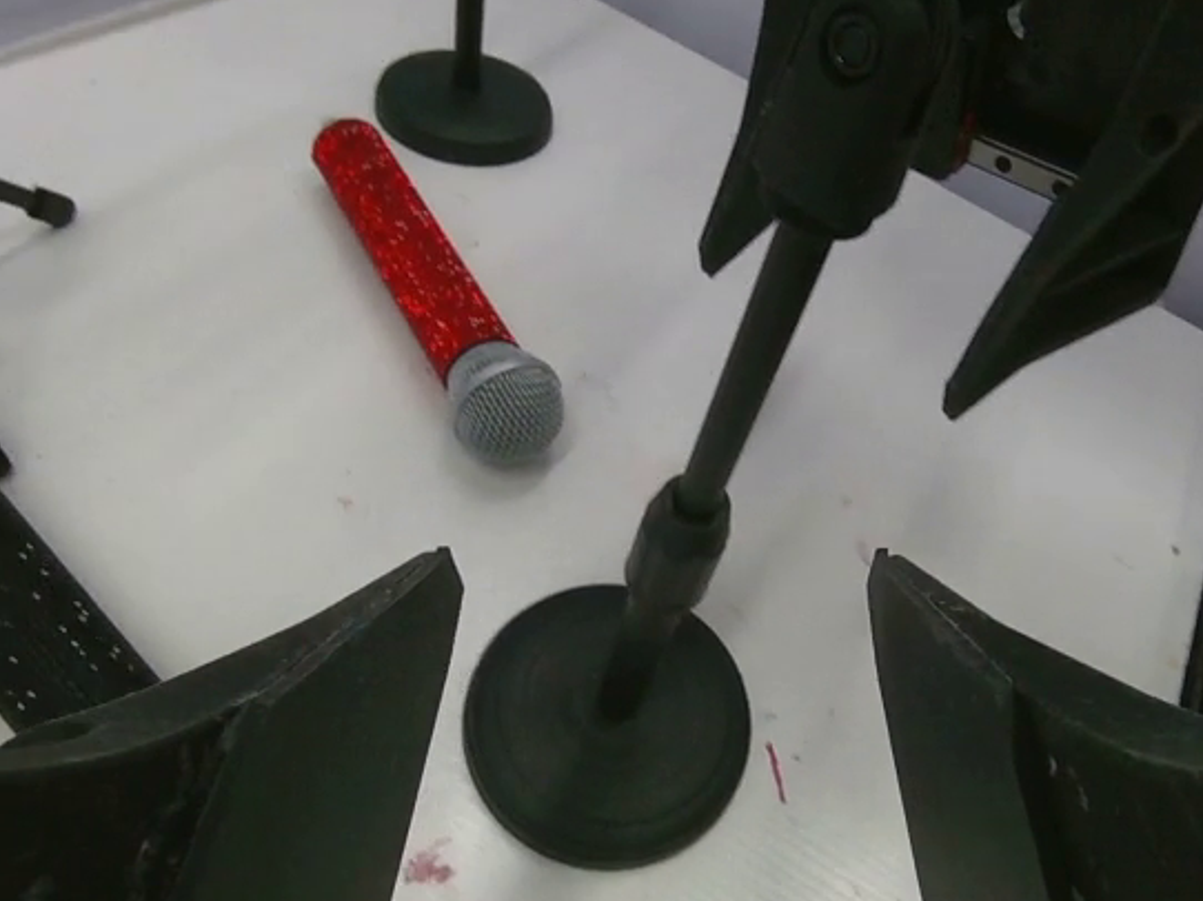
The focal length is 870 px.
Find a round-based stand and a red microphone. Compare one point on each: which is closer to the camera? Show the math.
Round-based stand: pixel (600, 793), depth ≈ 30.8 cm
Red microphone: pixel (507, 398), depth ≈ 36.3 cm
Comparison: 30.8 < 36.3
Answer: round-based stand
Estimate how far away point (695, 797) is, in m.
0.32
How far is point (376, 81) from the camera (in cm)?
55.5
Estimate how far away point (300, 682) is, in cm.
9.4
